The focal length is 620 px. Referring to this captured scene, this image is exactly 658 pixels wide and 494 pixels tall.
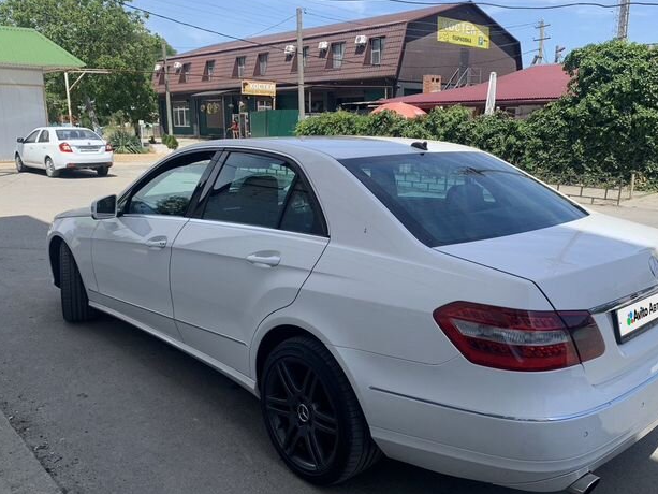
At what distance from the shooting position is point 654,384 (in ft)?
8.31

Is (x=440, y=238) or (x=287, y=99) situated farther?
(x=287, y=99)

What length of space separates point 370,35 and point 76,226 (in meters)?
33.5

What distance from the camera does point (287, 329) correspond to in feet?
9.89

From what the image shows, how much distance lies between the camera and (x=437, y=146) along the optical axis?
376cm

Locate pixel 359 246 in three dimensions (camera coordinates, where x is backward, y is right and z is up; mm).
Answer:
(-2750, 133, 2)

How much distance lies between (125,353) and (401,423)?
9.54ft

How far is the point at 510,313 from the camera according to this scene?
2.23m

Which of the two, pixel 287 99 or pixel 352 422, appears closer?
pixel 352 422

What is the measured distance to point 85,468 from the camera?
316 centimetres

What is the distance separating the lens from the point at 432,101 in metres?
26.0

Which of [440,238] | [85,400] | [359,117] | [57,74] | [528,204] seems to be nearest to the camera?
[440,238]

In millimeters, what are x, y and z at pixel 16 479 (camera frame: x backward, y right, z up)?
(-3049, -1517, -1130)

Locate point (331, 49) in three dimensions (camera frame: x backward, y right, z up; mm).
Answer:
(-38186, 142, 11953)

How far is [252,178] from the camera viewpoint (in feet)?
11.6

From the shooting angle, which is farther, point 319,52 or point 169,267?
point 319,52

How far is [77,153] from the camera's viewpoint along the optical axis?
19063mm

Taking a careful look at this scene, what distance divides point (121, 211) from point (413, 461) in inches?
114

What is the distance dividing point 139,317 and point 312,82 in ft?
117

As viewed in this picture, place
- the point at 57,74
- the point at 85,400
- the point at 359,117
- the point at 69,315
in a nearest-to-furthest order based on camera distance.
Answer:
the point at 85,400 → the point at 69,315 → the point at 359,117 → the point at 57,74

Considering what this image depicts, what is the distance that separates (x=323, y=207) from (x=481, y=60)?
39977mm

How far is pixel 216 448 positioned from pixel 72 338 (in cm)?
226

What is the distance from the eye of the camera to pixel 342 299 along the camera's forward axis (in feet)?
8.79
